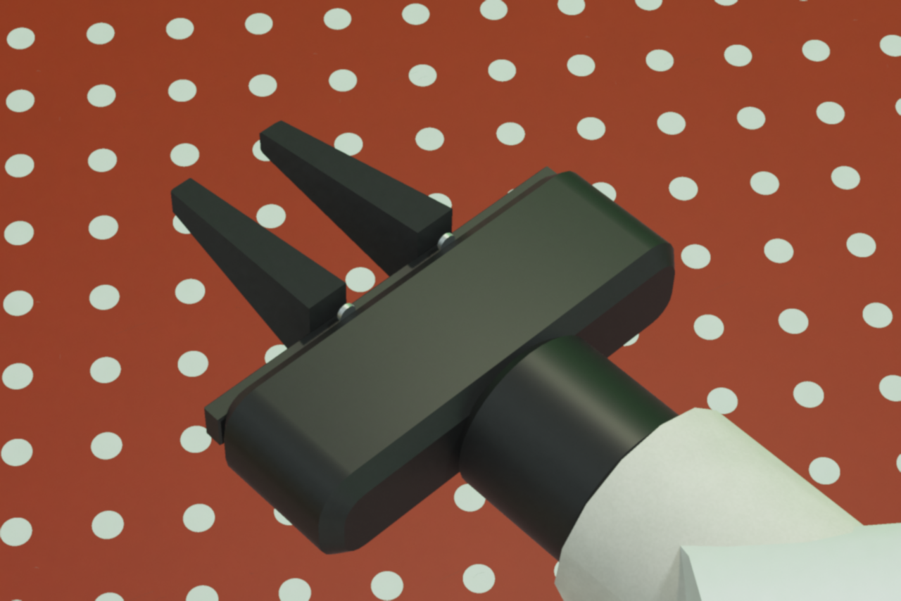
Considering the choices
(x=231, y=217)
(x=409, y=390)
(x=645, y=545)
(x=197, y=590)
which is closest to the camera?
(x=645, y=545)

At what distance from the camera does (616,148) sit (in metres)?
1.58

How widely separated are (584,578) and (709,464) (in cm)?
3.9

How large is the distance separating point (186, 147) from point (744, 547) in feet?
3.66

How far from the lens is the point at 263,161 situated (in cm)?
157.2

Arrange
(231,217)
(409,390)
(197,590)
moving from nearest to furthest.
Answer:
(409,390)
(231,217)
(197,590)

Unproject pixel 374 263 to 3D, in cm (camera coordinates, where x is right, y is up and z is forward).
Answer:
(-5.1, 2.5, 152.7)

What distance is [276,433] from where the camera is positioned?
0.54 m

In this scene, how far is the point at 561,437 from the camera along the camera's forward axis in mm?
531

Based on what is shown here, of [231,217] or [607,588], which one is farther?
[231,217]

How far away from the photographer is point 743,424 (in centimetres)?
146.5

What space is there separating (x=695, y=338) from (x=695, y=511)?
3.268 feet

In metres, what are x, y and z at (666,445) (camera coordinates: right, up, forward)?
(0.049, -0.033, 0.519)

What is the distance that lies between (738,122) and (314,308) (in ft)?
3.50

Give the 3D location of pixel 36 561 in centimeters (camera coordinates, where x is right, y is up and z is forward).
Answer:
(-25.2, -15.9, 140.3)

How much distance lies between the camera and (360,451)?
1.749 ft

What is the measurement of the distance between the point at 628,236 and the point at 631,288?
0.01 meters

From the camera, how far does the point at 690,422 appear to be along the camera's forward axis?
526 millimetres

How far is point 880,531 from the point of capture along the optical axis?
1.670 ft

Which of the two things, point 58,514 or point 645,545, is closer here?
point 645,545

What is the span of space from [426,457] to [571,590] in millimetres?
47

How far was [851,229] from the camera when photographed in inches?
60.99

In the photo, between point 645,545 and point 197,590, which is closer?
point 645,545
